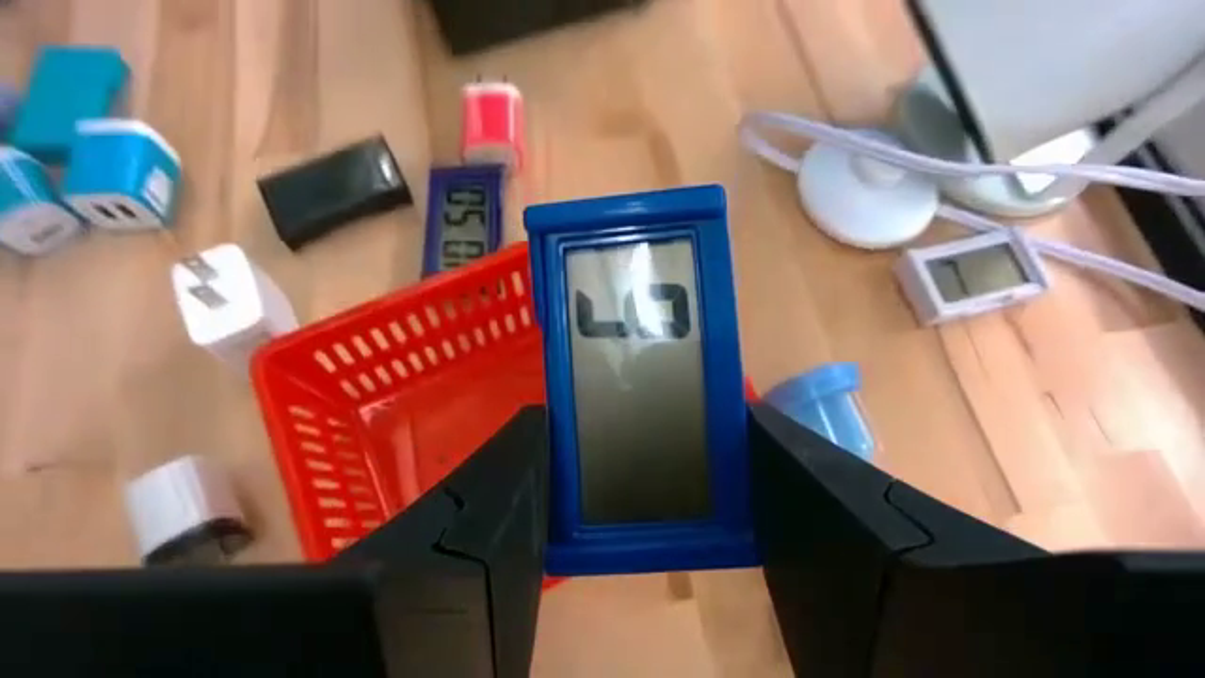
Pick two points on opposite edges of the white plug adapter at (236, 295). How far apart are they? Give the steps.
Physical span ≈ 3.4 cm
Edge pixels: (191, 337), (261, 272)
Span in the image = sqrt((261 - 191)^2 + (337 - 272)^2) = 96 px
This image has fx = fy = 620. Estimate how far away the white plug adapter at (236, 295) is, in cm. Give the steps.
Depth = focal length * physical span / span in the image = 620 * 3.4 / 96 = 22.0 cm
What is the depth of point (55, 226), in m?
0.274
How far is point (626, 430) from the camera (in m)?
0.098
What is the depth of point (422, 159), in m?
0.310
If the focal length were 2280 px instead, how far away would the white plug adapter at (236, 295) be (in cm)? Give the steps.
Depth = focal length * physical span / span in the image = 2280 * 3.4 / 96 = 80.8 cm
